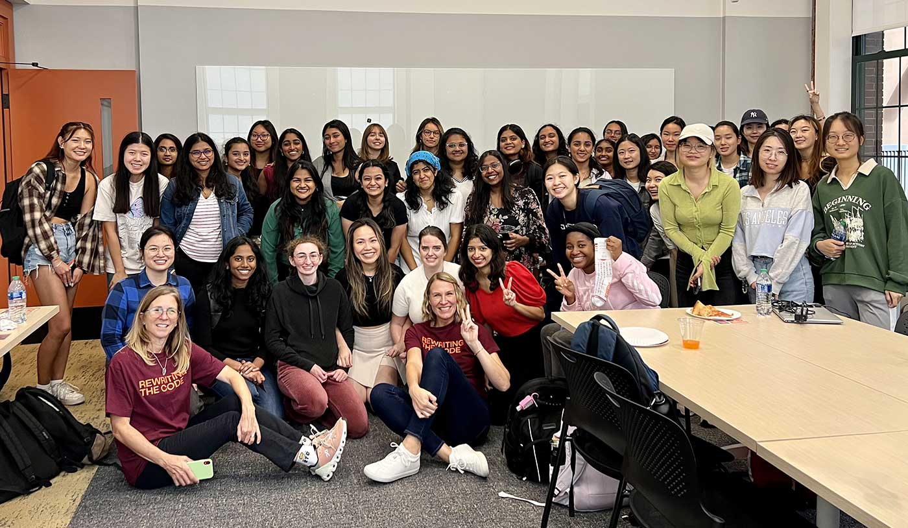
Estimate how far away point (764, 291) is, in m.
3.191
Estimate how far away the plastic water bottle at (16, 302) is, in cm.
329.5
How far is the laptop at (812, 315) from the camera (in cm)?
307.4
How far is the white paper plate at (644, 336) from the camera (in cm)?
276.8
